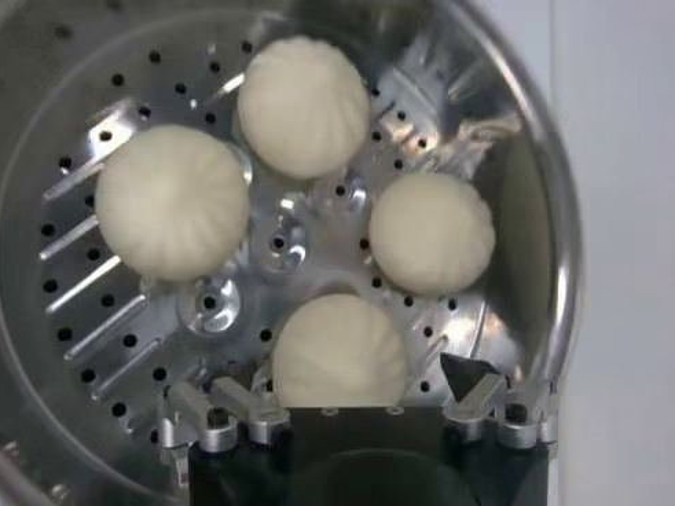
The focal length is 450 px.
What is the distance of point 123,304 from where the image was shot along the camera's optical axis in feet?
0.762

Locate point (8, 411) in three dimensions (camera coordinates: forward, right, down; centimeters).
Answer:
(18.4, -13.7, 6.6)

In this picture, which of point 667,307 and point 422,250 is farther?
point 667,307

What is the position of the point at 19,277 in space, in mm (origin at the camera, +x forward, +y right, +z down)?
(216, -155, 12)

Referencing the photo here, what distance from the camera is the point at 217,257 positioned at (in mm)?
220

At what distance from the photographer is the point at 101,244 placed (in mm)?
234

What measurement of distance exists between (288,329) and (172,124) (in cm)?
13.3

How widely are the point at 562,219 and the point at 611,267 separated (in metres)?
0.337

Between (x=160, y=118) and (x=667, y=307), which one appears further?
(x=667, y=307)

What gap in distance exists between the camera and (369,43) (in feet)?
0.947

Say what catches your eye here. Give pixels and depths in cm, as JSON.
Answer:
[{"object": "steamer", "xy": [37, 165], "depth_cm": 22.7}, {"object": "baozi", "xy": [169, 202], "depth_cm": 20.3}]

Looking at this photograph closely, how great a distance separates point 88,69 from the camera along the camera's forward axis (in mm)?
240

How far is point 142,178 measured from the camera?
202mm

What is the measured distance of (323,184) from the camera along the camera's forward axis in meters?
0.281

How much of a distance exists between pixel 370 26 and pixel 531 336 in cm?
20.6

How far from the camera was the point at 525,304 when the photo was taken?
0.250 meters

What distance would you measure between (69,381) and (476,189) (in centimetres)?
24.7

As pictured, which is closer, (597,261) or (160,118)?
(160,118)
